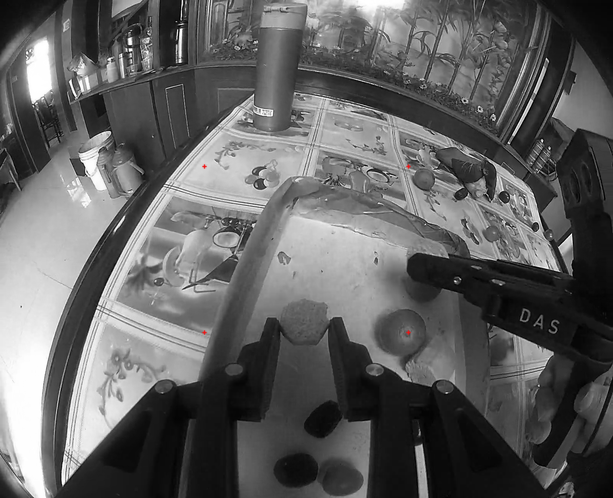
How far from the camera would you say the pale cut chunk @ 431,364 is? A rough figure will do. 13 cm
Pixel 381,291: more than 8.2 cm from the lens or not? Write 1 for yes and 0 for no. 1
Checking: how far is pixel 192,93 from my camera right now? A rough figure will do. 92 cm
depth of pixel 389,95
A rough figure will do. 87 cm
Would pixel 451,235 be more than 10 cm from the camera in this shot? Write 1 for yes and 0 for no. 1
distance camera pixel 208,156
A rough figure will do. 26 cm
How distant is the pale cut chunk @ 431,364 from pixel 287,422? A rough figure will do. 10 cm
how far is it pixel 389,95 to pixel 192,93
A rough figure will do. 102 cm
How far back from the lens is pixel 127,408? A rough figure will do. 11 cm
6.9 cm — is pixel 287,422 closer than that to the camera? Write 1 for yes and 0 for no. 0
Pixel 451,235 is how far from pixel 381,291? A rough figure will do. 9 cm
